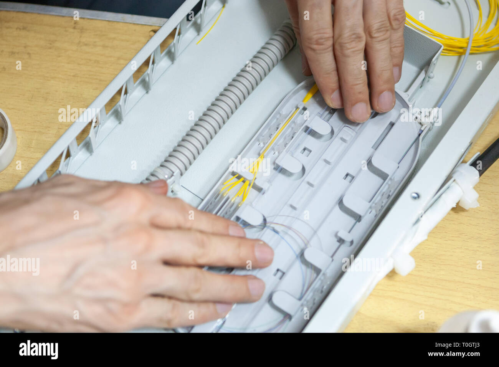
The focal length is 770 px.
Depth check: which is nearer the camera, the cable clamp at <467, 184> or the surface at <3, 298>? Answer: The surface at <3, 298>
I need the actual distance from the yellow fiber optic cable at <272, 142> to the grey corrugated conduit at <225, 104>, not the on-screen one. Answer: Approximately 5.1 centimetres
Which is at less depth: the surface at <71, 198> or the grey corrugated conduit? Answer: The surface at <71, 198>
From this vantage point, how far off is the yellow fiber optic cable at <272, 142>? Answer: Approximately 61.8 centimetres
